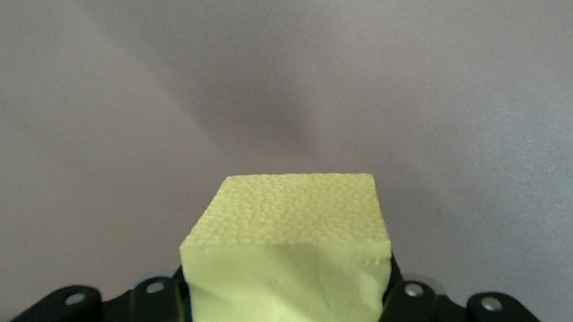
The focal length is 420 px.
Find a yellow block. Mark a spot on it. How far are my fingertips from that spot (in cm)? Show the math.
Where the fingertips would meet: at (296, 263), depth: about 16.4 cm
Yellow block: at (287, 252), depth: about 11.6 cm
Ahead = object depth - fingertip depth = 11.6 - 16.4 = -4.8 cm
Right of the fingertips: about 0.1 cm
Down from the fingertips: about -2.1 cm
Total distance = sqrt(ahead^2 + right^2 + down^2) = sqrt((-4.8)^2 + 0.1^2 + (-2.1)^2) = 5.2 cm
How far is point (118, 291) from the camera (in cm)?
32.8
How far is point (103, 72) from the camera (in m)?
0.283
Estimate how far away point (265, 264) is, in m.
0.117
